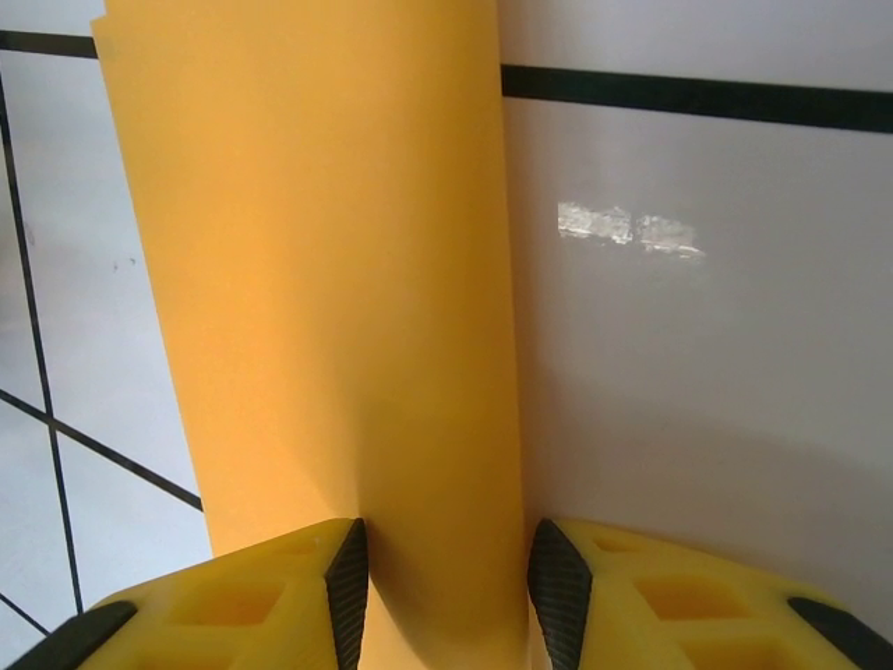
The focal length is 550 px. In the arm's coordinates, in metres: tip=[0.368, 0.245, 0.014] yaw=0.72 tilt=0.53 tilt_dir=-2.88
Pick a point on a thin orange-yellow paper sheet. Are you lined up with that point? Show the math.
Thin orange-yellow paper sheet: at (311, 143)
Going straight down, the gripper lands at: (458, 544)
Error right in the image: about -0.021 m
Error up in the image: about 0.065 m
Image right, in the arm's axes = (cos(yaw), sin(yaw)) = (cos(0.72), sin(0.72)) = (0.752, 0.659)
Image up, in the arm's axes = (-sin(yaw), cos(yaw)) = (-0.659, 0.752)
Move = error right * image right + error up * image up = -0.021 * (0.752, 0.659) + 0.065 * (-0.659, 0.752) = (-0.059, 0.035) m
Target = tip + move = (0.368, 0.245) + (-0.059, 0.035) = (0.309, 0.280) m
Distance to move = sqrt((-0.059)^2 + 0.035^2) = 0.069 m
Lined up (within 0.02 m)? 0.069 >= 0.02, so no
